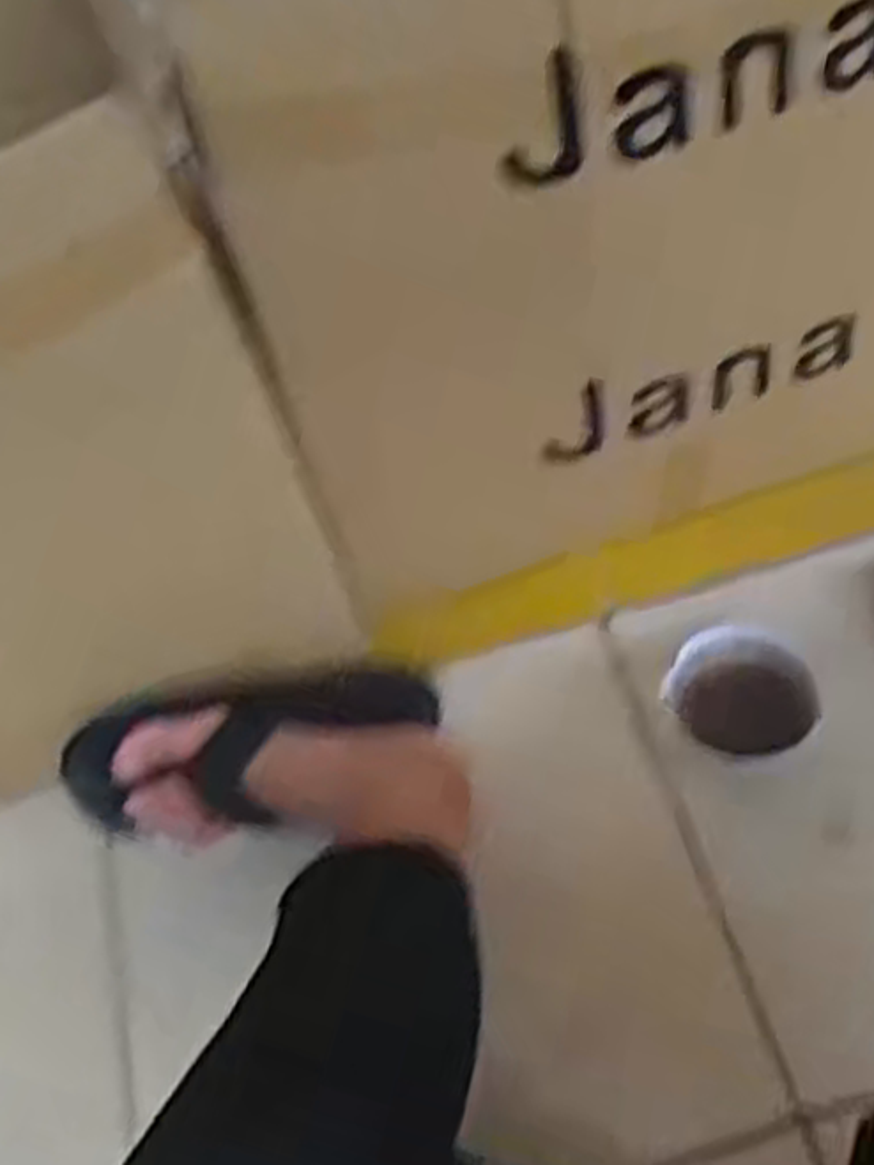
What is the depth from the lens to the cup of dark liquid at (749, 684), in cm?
94.0
